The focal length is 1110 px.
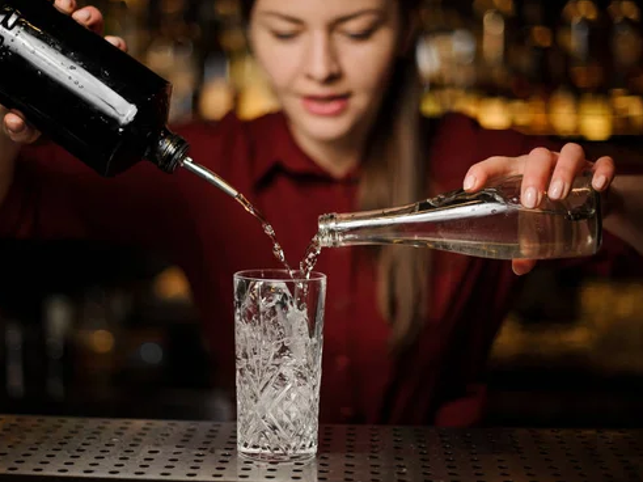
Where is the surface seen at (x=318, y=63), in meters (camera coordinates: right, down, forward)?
(0.00, -0.29, 1.78)

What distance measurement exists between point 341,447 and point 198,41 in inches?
85.1

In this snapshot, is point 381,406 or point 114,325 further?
point 114,325

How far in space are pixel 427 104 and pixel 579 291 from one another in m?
0.71

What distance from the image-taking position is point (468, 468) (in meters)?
1.21

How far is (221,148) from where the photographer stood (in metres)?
2.00

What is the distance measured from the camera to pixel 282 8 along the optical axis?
180 centimetres

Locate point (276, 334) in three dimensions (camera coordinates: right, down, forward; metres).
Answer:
(-0.05, 0.10, 1.15)

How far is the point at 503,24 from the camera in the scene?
317 centimetres

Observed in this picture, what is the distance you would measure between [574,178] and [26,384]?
7.13ft

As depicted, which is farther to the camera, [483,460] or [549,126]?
[549,126]

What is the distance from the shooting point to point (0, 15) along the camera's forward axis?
1.29 m

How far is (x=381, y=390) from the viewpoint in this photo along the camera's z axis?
73.8 inches

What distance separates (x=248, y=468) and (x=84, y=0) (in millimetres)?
2271

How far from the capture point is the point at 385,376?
6.13 feet

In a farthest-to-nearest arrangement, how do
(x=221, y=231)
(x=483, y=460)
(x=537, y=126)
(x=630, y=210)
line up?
(x=537, y=126) → (x=221, y=231) → (x=630, y=210) → (x=483, y=460)

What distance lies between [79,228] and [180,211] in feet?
0.59

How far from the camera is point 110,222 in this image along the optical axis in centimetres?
199

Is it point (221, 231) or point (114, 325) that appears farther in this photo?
point (114, 325)

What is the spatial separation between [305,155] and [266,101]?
1.20 metres

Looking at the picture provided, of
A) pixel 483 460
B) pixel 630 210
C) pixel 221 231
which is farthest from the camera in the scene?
pixel 221 231

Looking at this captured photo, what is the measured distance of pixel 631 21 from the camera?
316 centimetres

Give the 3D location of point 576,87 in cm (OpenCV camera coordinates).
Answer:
(73, -44, 317)
